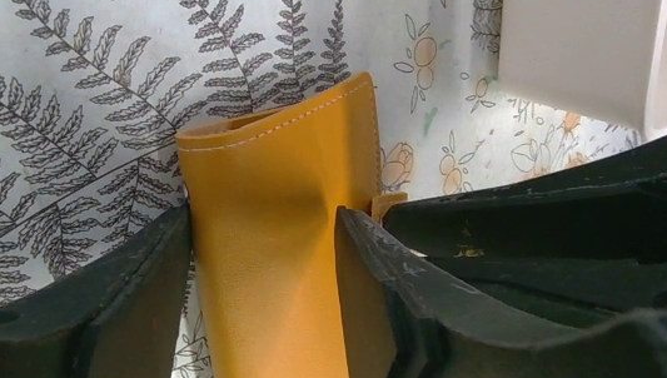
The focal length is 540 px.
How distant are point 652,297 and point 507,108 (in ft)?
0.461

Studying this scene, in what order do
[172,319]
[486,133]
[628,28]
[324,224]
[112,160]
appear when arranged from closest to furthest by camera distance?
1. [172,319]
2. [112,160]
3. [324,224]
4. [628,28]
5. [486,133]

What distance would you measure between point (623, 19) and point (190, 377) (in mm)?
184

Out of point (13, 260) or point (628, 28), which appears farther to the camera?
point (628, 28)

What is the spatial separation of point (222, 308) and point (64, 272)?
0.138 feet

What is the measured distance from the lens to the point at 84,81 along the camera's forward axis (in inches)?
4.76

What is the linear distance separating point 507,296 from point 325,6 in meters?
0.098

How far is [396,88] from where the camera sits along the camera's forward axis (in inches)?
7.76

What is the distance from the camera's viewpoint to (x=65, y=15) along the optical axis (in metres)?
0.114

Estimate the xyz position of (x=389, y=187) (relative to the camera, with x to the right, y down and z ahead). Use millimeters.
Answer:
(21, -1, 209)

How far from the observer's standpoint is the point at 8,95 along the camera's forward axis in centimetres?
11.0

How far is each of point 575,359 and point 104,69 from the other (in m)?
0.118

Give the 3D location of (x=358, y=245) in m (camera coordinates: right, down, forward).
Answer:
(0.005, 0.012, 0.114)

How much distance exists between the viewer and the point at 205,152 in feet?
0.424

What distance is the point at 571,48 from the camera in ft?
0.674

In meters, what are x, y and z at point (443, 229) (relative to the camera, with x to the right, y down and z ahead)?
(0.034, 0.013, 0.178)

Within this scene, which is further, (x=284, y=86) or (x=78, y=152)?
(x=284, y=86)

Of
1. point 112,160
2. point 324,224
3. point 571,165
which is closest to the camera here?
point 112,160

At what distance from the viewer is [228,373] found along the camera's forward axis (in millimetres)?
155

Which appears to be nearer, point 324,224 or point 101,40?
point 101,40

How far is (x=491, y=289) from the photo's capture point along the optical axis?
0.148 meters

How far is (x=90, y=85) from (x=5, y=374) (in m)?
0.093

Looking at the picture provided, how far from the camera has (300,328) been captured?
0.163 metres
